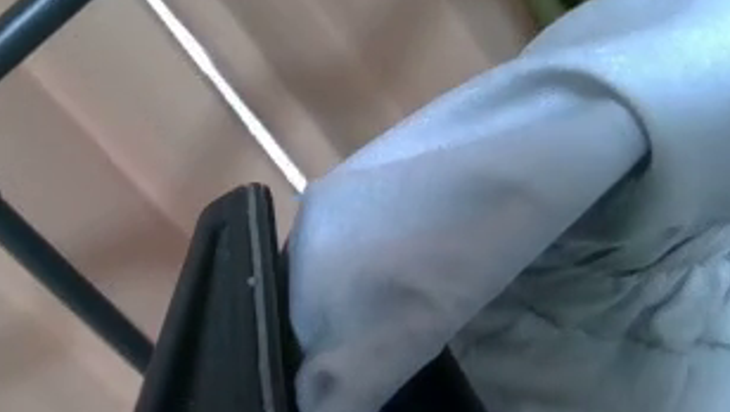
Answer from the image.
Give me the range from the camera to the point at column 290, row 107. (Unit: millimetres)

668 millimetres

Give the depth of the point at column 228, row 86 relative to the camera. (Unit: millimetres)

641 millimetres

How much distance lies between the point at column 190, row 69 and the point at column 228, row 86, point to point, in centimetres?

3.6 centimetres

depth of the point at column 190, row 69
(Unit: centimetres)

62.2 centimetres

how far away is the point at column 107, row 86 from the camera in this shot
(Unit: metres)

0.602 metres

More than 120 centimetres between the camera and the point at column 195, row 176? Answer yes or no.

no

